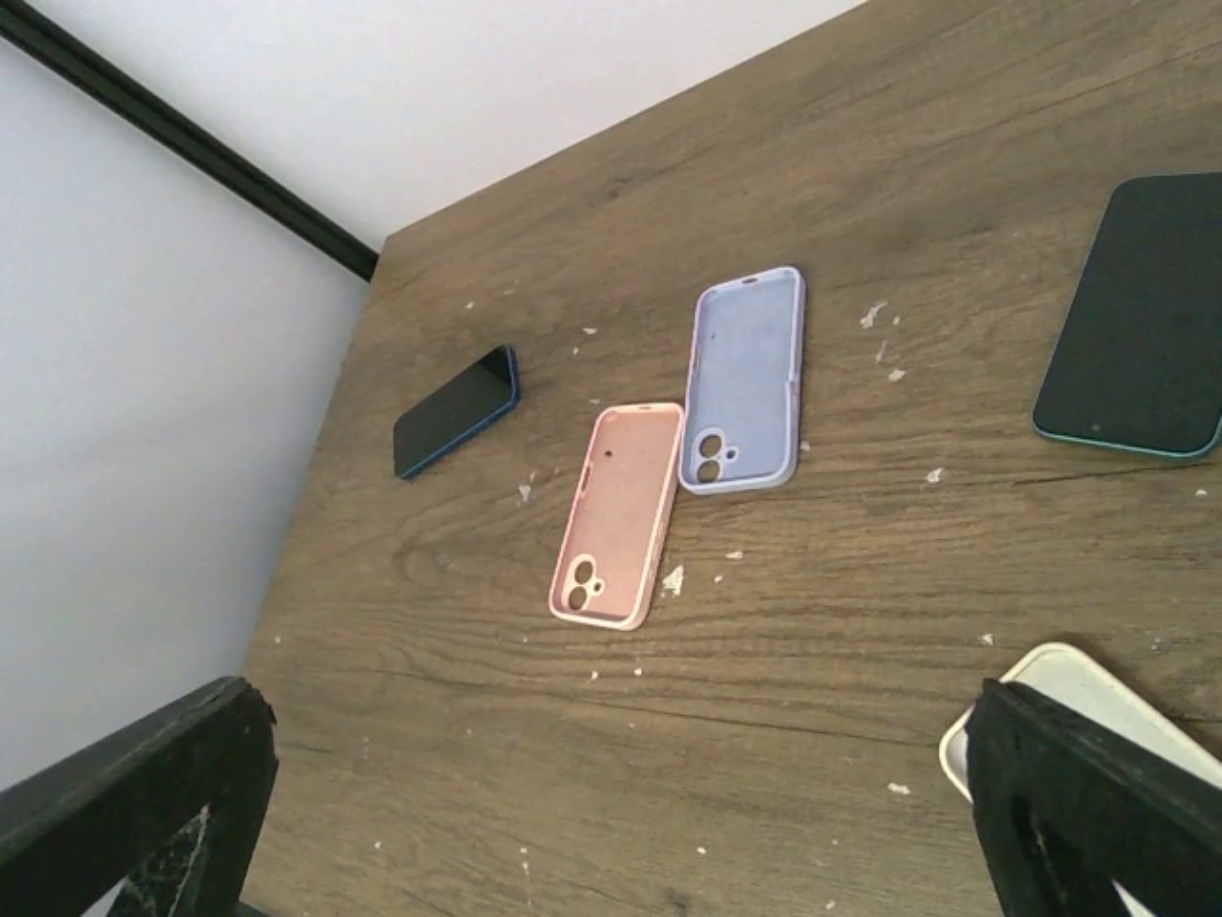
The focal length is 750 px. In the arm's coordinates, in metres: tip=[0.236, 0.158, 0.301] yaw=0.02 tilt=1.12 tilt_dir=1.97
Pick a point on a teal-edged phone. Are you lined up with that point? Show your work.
Teal-edged phone: at (1137, 316)
Spot straight below the gripper: (1064, 855)
Offset right in the image ≈ 0.093 m
Offset up in the image ≈ 0.218 m
Image right, in the arm's axes = (cos(yaw), sin(yaw)) = (cos(0.02), sin(0.02)) = (1.000, 0.020)
Image up, in the arm's axes = (-sin(yaw), cos(yaw)) = (-0.020, 1.000)
Move = offset right * image right + offset up * image up = 0.093 * (1.000, 0.020) + 0.218 * (-0.020, 1.000) = (0.089, 0.220) m
Goal = tip + move = (0.236, 0.158) + (0.089, 0.220) = (0.325, 0.378) m
Distance to move = sqrt(0.089^2 + 0.220^2) = 0.237 m
Lined up (within 0.02 m)? 0.237 >= 0.02, so no
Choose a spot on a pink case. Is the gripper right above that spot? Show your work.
Pink case: at (615, 518)
Spot straight below the gripper: (1064, 855)
Offset right in the image ≈ -0.213 m
Offset up in the image ≈ 0.206 m
Image right, in the arm's axes = (cos(yaw), sin(yaw)) = (cos(0.02), sin(0.02)) = (1.000, 0.020)
Image up, in the arm's axes = (-sin(yaw), cos(yaw)) = (-0.020, 1.000)
Move = offset right * image right + offset up * image up = -0.213 * (1.000, 0.020) + 0.206 * (-0.020, 1.000) = (-0.217, 0.202) m
Goal = tip + move = (0.236, 0.158) + (-0.217, 0.202) = (0.019, 0.360) m
Distance to move = sqrt((-0.217)^2 + 0.202^2) = 0.296 m
Lined up (within 0.02 m)? 0.296 >= 0.02, so no
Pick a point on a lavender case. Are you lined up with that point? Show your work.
Lavender case: at (745, 383)
Spot straight below the gripper: (1064, 855)
Offset right in the image ≈ -0.108 m
Offset up in the image ≈ 0.269 m
Image right, in the arm's axes = (cos(yaw), sin(yaw)) = (cos(0.02), sin(0.02)) = (1.000, 0.020)
Image up, in the arm's axes = (-sin(yaw), cos(yaw)) = (-0.020, 1.000)
Move = offset right * image right + offset up * image up = -0.108 * (1.000, 0.020) + 0.269 * (-0.020, 1.000) = (-0.113, 0.267) m
Goal = tip + move = (0.236, 0.158) + (-0.113, 0.267) = (0.123, 0.425) m
Distance to move = sqrt((-0.113)^2 + 0.267^2) = 0.290 m
Lined up (within 0.02 m)? 0.290 >= 0.02, so no
